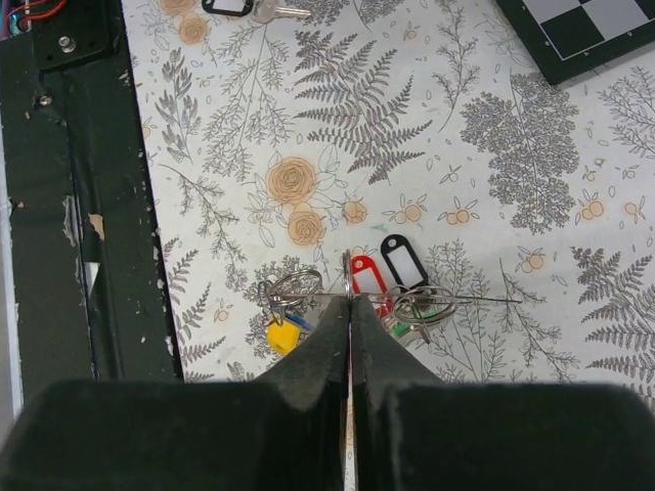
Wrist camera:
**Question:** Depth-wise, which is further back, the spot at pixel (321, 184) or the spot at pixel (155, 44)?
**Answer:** That would be the spot at pixel (155, 44).

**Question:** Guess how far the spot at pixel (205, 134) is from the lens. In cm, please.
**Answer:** About 37.6 cm from the camera.

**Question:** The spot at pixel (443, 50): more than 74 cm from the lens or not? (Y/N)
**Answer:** N.

